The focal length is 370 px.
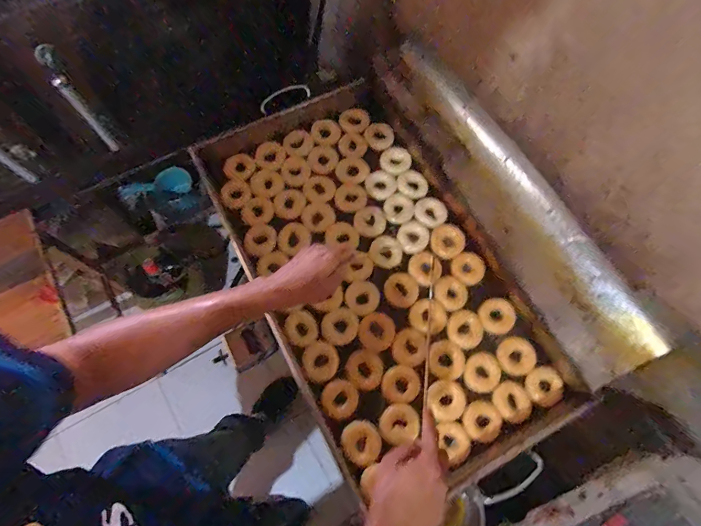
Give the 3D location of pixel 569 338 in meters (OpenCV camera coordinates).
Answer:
(0.427, 0.148, 0.745)

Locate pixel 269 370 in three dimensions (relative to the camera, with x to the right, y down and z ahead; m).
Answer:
(-0.201, 0.267, 0.918)

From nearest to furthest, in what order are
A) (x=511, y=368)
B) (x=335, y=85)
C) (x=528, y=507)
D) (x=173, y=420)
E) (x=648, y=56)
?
(x=648, y=56)
(x=528, y=507)
(x=511, y=368)
(x=173, y=420)
(x=335, y=85)

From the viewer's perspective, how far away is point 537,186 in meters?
0.785

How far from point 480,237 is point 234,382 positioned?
2.197ft

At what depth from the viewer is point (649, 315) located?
27.19 inches

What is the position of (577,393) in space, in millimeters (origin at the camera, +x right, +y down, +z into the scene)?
(433, 251, 729)

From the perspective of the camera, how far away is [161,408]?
0.841 m

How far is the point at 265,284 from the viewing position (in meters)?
0.533

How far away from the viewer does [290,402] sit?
0.736 meters

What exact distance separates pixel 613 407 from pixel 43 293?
1381 millimetres

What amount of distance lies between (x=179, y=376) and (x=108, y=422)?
0.163 metres

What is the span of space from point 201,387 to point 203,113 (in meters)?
0.631

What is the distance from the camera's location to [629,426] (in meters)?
0.655

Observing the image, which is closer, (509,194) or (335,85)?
(509,194)

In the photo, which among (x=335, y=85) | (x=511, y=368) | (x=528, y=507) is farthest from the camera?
(x=335, y=85)

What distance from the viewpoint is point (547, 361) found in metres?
0.767

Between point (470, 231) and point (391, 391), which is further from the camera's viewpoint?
point (470, 231)

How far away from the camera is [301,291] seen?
0.804 meters

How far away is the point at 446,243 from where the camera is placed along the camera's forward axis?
85.4 centimetres

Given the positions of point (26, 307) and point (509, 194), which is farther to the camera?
point (26, 307)

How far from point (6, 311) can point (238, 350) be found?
650 mm

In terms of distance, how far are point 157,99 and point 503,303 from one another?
2.762 ft
